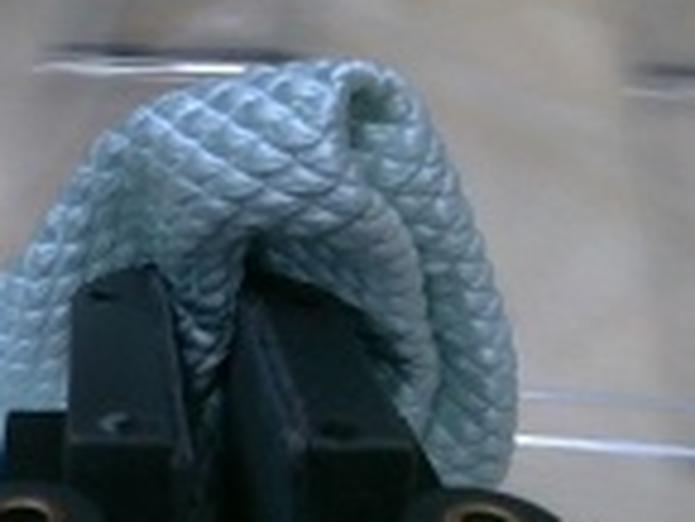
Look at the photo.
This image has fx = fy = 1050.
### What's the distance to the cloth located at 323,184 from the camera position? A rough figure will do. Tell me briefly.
About 93 millimetres.

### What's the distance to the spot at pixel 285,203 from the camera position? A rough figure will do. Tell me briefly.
About 93 millimetres.

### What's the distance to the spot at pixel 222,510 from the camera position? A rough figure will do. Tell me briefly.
About 92 millimetres.

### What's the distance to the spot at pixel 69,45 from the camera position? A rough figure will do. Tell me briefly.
About 200 millimetres.

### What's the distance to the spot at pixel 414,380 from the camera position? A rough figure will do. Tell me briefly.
About 101 millimetres.

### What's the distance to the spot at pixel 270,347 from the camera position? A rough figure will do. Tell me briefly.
About 86 millimetres.

